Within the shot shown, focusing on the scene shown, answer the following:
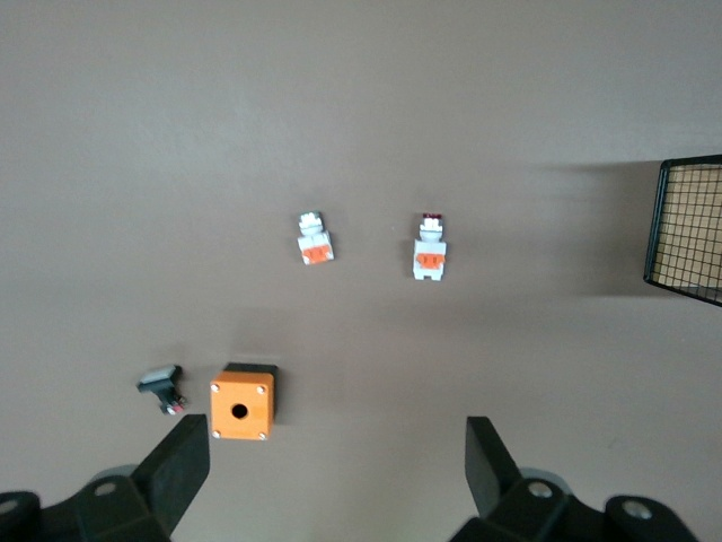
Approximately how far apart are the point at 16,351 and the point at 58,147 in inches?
11.41

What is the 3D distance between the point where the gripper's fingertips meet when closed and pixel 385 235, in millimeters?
422

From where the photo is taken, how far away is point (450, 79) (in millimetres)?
530

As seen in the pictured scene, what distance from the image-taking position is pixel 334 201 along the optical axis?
1.838 feet

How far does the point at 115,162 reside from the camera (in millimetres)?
551

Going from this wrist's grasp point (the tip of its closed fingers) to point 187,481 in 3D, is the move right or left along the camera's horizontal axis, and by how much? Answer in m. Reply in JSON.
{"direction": "left", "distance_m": 0.045}

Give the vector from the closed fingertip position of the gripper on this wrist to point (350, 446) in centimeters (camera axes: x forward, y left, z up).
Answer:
(46.5, 1.0, -18.4)

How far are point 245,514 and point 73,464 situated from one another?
0.262 m

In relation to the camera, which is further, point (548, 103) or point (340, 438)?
point (340, 438)

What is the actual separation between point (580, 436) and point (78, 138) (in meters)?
0.786

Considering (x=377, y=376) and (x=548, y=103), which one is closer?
(x=548, y=103)

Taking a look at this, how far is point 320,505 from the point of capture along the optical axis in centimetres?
64.9

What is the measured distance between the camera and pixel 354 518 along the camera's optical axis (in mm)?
653

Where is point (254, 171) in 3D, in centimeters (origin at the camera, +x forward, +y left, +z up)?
(55.3, 13.9, 13.2)

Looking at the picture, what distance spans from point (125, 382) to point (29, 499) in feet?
1.880

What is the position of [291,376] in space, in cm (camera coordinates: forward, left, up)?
(60.8, 10.1, -14.0)

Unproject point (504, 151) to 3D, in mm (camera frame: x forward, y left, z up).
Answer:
(547, -176, 155)

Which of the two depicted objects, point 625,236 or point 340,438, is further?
point 340,438

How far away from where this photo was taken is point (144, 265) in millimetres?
577

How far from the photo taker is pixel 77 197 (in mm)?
560

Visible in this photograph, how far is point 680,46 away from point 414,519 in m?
0.721

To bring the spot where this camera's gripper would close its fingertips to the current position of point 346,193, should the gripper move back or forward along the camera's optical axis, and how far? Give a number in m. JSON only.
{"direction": "forward", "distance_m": 0.394}

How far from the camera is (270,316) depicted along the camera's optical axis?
0.591m

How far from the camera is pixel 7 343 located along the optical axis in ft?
1.969
